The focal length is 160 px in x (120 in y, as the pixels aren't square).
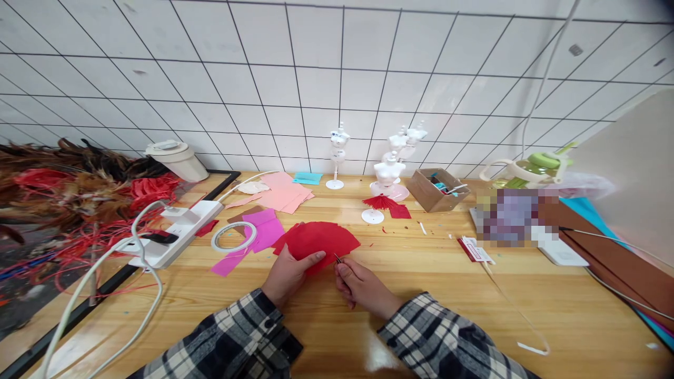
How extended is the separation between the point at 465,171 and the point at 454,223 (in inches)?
12.26

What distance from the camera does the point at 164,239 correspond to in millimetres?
335

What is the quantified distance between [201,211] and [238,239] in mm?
140

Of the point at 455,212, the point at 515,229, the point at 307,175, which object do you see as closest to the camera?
the point at 515,229

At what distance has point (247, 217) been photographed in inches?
17.33

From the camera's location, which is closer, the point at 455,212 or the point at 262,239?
the point at 262,239

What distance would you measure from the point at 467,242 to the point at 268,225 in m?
0.498

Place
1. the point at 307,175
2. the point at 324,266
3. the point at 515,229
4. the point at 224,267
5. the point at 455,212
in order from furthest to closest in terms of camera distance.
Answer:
the point at 307,175, the point at 455,212, the point at 515,229, the point at 224,267, the point at 324,266

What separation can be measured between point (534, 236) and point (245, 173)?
85.7 cm

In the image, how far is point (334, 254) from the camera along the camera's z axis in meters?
0.304

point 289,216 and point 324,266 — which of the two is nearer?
point 324,266

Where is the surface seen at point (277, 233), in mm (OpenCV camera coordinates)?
(-162, 136, 408)

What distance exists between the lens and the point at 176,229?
375mm

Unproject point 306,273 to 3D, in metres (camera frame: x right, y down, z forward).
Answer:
(-0.067, 0.196, 0.299)

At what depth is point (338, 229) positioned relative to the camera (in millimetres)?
356

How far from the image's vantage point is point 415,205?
0.518 meters

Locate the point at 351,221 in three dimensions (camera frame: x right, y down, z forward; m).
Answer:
(0.023, 0.106, 0.452)

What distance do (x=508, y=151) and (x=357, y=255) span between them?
0.644 meters

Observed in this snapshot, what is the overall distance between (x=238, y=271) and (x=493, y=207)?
1.957 ft

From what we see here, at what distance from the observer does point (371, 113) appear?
1.431 ft

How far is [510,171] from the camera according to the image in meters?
0.434

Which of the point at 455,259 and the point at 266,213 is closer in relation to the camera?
the point at 455,259

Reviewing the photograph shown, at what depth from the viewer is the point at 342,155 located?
1.490 ft
